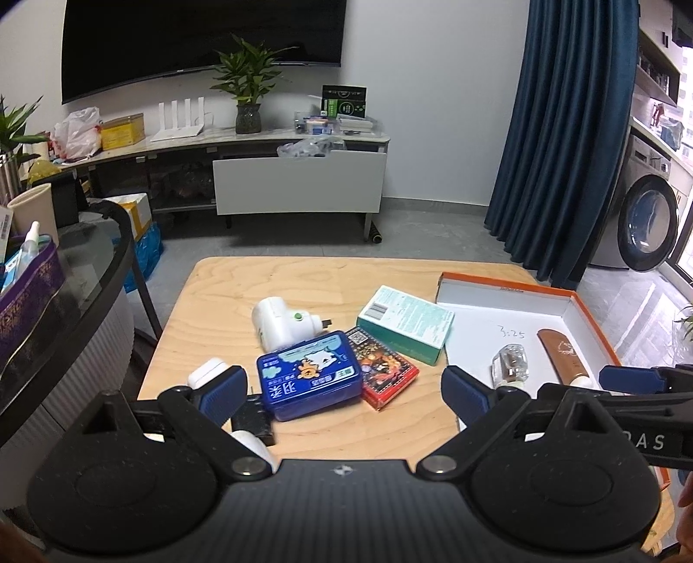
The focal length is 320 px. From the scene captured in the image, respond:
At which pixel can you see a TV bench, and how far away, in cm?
(299, 182), 89.0 cm

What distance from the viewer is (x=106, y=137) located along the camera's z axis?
827 mm

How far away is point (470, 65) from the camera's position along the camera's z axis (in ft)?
3.261

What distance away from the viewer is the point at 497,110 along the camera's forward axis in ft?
3.684

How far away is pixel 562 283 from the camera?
0.947 metres

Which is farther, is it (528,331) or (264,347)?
(528,331)

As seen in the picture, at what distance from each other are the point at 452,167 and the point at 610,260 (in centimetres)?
97.3

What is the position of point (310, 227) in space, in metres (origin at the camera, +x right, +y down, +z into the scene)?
(-0.144, -0.285, 1.217)

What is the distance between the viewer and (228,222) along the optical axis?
115.6 cm

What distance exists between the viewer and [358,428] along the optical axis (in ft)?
0.789

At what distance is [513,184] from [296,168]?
0.892 meters

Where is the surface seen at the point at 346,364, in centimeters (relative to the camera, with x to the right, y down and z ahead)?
(-0.1, 4.7, 23.9)

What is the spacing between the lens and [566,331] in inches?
13.34

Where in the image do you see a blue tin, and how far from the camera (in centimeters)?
(309, 379), 23.3 centimeters

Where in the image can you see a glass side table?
(65, 303)

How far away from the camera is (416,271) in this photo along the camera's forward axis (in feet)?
1.390

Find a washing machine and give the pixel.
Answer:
(646, 221)

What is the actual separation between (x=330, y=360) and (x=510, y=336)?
8.40 inches

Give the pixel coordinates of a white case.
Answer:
(207, 373)

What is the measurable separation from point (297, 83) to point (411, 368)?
3.857 feet

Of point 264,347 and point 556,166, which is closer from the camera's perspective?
point 264,347

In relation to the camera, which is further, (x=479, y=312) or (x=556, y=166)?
(x=556, y=166)

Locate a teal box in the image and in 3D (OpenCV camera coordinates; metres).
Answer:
(405,324), at (0.055, 0.021, 0.302)
